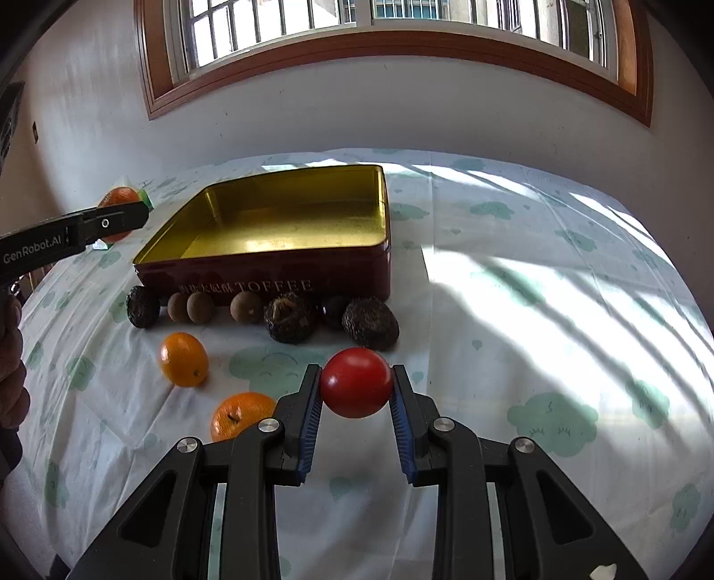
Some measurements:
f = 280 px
Of the round red tomato at <355, 379> and the orange at <241, 409>, how many sit further right in the photo than the orange at <241, 409>: none or one?
One.
With x increasing rightward in the image, would sorting the list [the round red tomato at <355, 379>, the orange at <241, 409>] by ascending x leave it unchanged?
No.
